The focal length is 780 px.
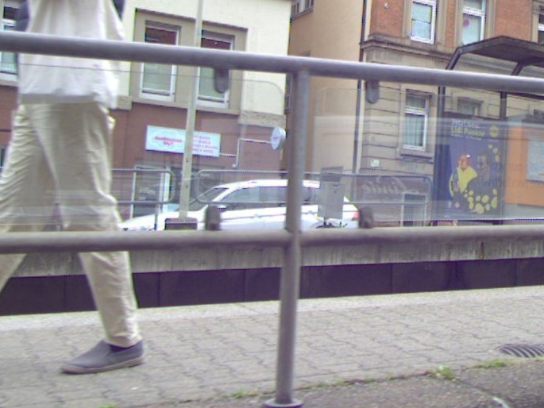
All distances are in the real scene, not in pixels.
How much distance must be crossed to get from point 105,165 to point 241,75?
1939 cm

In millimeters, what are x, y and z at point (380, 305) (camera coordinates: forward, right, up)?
(10357, 1443, -1285)

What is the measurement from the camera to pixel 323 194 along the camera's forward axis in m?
12.5

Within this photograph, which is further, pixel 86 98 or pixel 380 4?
pixel 380 4

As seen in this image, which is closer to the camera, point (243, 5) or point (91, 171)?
point (91, 171)

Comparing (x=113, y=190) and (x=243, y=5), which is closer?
(x=113, y=190)

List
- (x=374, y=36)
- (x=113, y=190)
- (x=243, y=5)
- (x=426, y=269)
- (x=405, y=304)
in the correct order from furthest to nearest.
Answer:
(x=374, y=36) > (x=243, y=5) > (x=426, y=269) > (x=405, y=304) > (x=113, y=190)

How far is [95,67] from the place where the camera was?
7.40ft

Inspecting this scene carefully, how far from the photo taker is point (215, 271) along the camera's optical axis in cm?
1090

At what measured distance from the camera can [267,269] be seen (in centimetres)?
1119

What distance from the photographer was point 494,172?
551 inches

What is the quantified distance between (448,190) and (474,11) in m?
13.2

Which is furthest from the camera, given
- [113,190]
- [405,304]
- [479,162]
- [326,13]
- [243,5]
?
[326,13]

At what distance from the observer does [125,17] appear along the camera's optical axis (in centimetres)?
244

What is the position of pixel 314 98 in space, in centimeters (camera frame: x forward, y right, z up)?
(2660, 149, 349)

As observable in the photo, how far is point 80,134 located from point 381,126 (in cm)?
2140

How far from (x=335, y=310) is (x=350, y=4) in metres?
16.4

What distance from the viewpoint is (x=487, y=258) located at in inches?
499

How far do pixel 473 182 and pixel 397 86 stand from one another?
10107 mm

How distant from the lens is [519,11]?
25.4m

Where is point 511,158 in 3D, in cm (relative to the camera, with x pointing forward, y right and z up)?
(1387, 435, 80)

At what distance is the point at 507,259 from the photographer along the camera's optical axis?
42.2 ft

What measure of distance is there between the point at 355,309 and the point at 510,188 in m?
5.15
